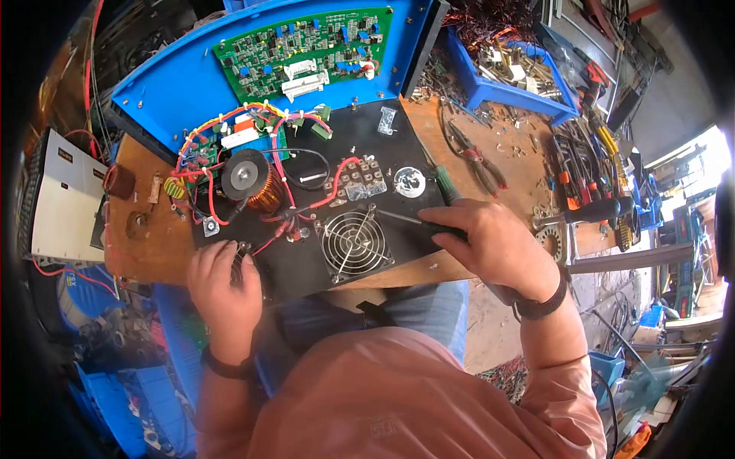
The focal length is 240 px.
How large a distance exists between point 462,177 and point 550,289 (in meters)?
0.245

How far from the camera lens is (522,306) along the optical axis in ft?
0.661

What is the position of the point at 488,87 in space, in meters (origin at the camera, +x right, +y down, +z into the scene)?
(0.209, -0.250, 0.343)

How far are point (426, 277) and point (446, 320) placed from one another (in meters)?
0.200

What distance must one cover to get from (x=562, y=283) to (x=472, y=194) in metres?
0.224

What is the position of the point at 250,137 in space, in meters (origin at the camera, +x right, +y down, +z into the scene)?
(-0.162, -0.113, 0.262)

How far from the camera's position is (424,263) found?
0.343 metres

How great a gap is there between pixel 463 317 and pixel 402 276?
0.273 m

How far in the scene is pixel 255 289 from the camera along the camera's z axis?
0.233 meters

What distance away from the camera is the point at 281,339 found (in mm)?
412

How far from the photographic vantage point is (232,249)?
247mm

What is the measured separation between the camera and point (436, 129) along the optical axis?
15.35 inches

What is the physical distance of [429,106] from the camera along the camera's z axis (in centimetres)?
39.9

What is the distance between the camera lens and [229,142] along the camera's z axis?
9.86 inches

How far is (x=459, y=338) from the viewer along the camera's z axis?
47.2 cm

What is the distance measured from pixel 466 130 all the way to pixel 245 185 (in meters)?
0.388

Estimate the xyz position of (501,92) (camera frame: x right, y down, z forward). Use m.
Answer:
(0.244, -0.253, 0.353)
